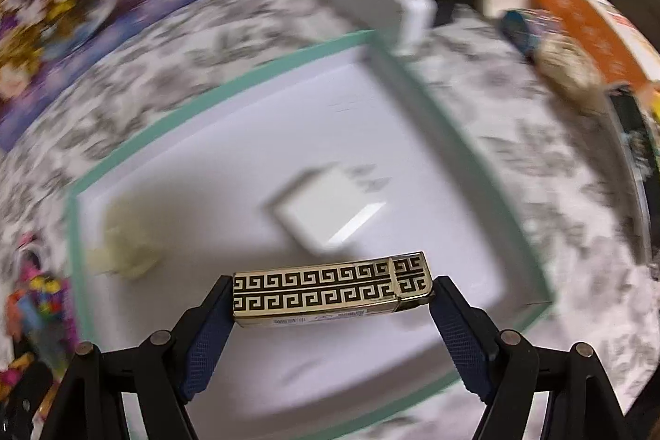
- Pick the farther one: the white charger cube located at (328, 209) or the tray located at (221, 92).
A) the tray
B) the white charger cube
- A)
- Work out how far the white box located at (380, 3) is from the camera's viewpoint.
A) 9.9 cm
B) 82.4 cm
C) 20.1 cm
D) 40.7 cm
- C)
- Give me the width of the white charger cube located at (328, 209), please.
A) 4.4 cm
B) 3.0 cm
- A)
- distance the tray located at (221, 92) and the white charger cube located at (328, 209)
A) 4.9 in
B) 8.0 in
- A)
